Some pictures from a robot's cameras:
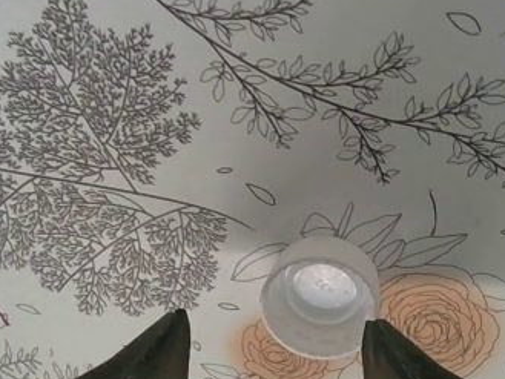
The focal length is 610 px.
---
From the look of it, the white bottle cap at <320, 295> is 0.161 m from the camera.
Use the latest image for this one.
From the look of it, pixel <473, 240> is 0.150 m from the camera.
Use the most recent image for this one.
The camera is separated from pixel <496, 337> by 0.159 m.
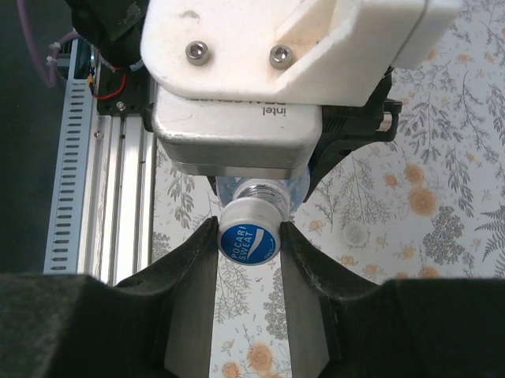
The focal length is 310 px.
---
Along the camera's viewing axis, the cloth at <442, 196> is 0.450 m out.
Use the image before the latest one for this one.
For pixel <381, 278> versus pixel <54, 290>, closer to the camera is pixel <381, 278>.
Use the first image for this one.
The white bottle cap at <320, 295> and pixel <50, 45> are 0.094 m apart.
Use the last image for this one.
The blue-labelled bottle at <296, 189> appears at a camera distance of 0.186 m.
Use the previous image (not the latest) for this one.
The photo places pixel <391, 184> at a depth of 0.150 m.
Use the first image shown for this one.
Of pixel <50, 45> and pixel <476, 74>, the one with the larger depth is pixel <50, 45>.
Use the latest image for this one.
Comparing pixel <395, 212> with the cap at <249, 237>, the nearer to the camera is the cap at <249, 237>.
